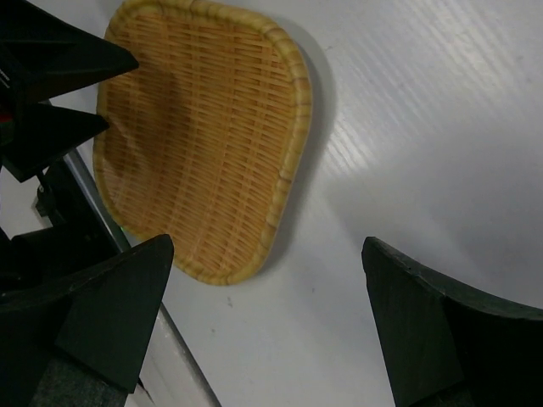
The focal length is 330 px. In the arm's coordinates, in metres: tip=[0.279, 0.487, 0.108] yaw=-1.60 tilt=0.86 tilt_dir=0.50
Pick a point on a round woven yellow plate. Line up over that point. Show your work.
Round woven yellow plate: pixel (197, 156)
Where the gripper would land: (329, 215)
Offset right in the picture ≈ -0.101 m
Offset up in the picture ≈ 0.036 m
Picture right, in the arm's axes = (cos(yaw), sin(yaw)) = (cos(-1.60), sin(-1.60)) = (-0.029, -1.000)
Picture up, in the arm's axes = (-sin(yaw), cos(yaw)) = (1.000, -0.029)
Move = offset right × picture right + offset up × picture up = -0.101 × (-0.029, -1.000) + 0.036 × (1.000, -0.029) = (0.039, 0.100) m
Goal = tip + move = (0.279, 0.487) + (0.039, 0.100) = (0.318, 0.587) m
Length of the move = √(0.039² + 0.100²) = 0.107 m
Lined up to begin with (within 0.02 m)? 0.107 ≥ 0.02, so no
